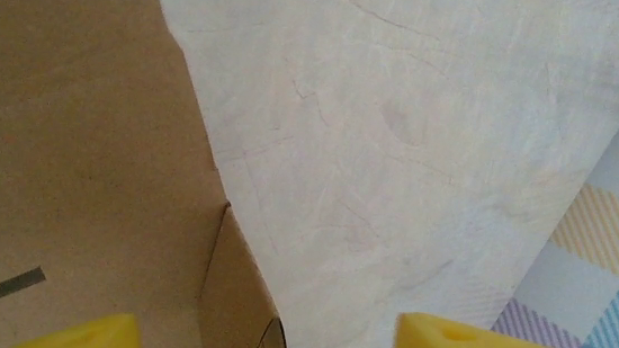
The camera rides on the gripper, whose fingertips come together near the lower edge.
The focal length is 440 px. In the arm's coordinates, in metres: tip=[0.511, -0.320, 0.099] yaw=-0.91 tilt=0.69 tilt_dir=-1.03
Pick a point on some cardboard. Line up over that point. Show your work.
Cardboard: pixel (60, 153)
Spot straight below the gripper: (134, 206)
Error right in the picture ≈ -0.016 m
Error up in the picture ≈ 0.023 m
Picture right, in the arm's axes = (cos(yaw), sin(yaw)) = (cos(-0.91), sin(-0.91)) = (0.614, -0.790)
Picture up, in the arm's axes = (-sin(yaw), cos(yaw)) = (0.790, 0.614)
Move = error right × picture right + error up × picture up = -0.016 × (0.614, -0.790) + 0.023 × (0.790, 0.614) = (0.008, 0.027) m
New position = tip + move = (0.511, -0.320) + (0.008, 0.027) = (0.519, -0.293) m
Length of the move = √(0.008² + 0.027²) = 0.028 m
Lined up to begin with (within 0.02 m)? 0.028 ≥ 0.02, so no
